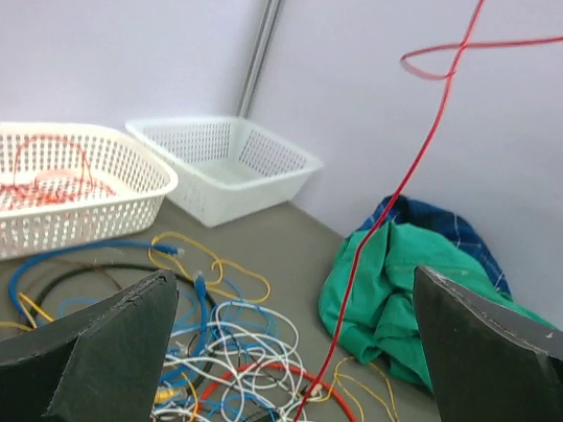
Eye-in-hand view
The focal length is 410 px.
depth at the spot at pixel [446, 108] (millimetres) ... 739
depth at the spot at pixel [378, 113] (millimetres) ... 816
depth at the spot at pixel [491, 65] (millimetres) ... 686
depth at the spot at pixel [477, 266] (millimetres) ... 585
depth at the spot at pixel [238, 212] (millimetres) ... 748
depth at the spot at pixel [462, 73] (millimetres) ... 714
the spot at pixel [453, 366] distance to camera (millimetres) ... 107
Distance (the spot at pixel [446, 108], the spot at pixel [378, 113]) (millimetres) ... 131
